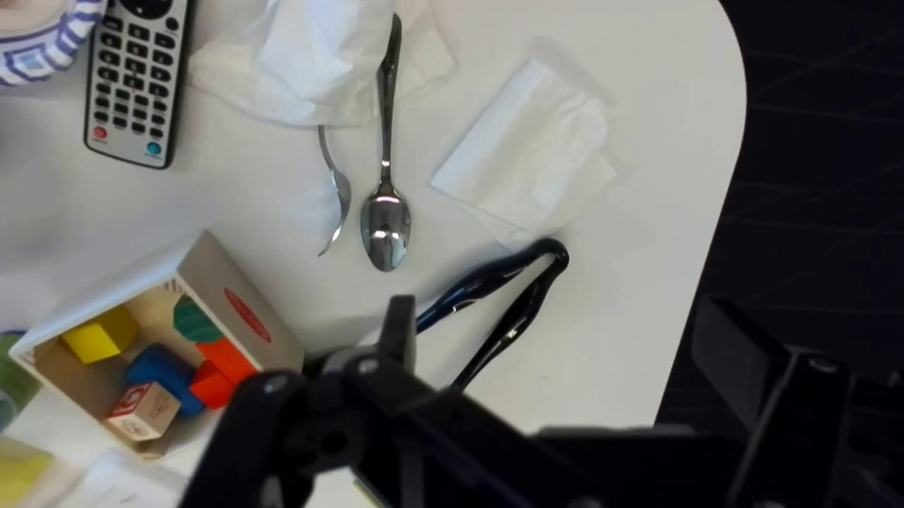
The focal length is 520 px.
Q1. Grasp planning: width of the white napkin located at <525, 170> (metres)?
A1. Around 0.123 metres.

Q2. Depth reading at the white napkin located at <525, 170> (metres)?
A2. Around 0.387 metres.

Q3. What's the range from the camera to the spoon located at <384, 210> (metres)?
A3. Around 0.372 metres.

